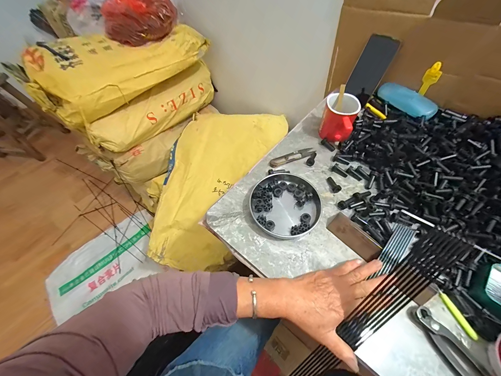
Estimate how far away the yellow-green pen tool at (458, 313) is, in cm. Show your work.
Opposite edges: (439, 291), (476, 340)
Actual size across the view ≈ 9.5 cm
Apparent size = sqrt((476 - 439)^2 + (340 - 291)^2) = 61 px
Focal length ≈ 210 px
Distance = focal length * actual size / apparent size = 210 * 9.5 / 61 = 32.7 cm
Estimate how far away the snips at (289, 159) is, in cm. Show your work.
Opposite edges: (268, 165), (314, 149)
Actual size across the view ≈ 11.6 cm
Apparent size = sqrt((314 - 268)^2 + (165 - 149)^2) = 49 px
Distance = focal length * actual size / apparent size = 210 * 11.6 / 49 = 49.7 cm
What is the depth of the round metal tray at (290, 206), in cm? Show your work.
Opposite edges: (248, 206), (321, 206)
Actual size across the view ≈ 14.8 cm
Apparent size = 321 - 248 = 73 px
Distance = focal length * actual size / apparent size = 210 * 14.8 / 73 = 42.6 cm
